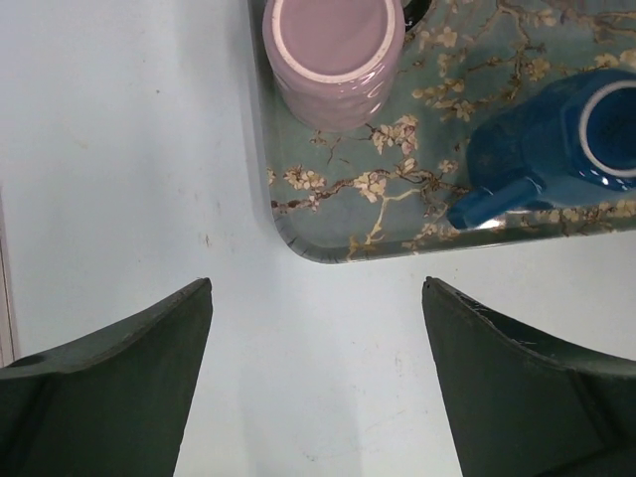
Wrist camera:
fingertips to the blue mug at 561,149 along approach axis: 8.4 centimetres.
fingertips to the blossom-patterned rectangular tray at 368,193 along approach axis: 14.6 centimetres.
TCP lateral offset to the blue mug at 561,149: Right by 12.9 centimetres.
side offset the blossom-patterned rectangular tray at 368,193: Right by 4.0 centimetres.
